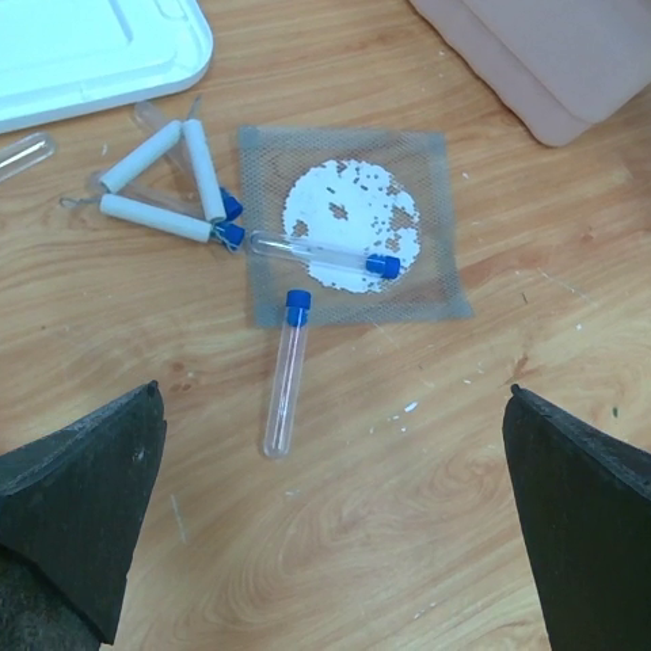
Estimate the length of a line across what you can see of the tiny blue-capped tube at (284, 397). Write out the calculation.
Actual size ≈ 8.4 cm
Opposite edges: (275, 457), (301, 291)
Apparent size = √((301 − 275)² + (457 − 291)²) = 168 px
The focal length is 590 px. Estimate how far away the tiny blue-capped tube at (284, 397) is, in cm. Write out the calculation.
Distance = focal length × actual size / apparent size = 590 × 8.4 / 168 = 29.5 cm
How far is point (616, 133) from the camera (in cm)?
42.8
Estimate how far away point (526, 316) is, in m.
0.358
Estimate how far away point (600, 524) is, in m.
0.095
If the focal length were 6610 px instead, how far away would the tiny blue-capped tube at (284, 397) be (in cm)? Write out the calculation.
Distance = focal length × actual size / apparent size = 6610 × 8.4 / 168 = 330.5 cm
